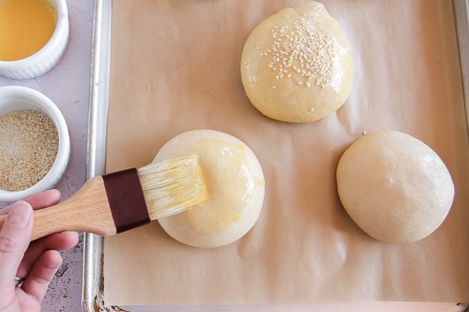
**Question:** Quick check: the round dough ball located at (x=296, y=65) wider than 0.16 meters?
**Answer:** No.

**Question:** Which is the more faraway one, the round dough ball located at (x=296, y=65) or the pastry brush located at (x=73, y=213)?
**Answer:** The round dough ball.

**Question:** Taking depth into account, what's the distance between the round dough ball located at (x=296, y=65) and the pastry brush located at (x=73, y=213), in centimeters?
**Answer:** 21.3 centimeters.

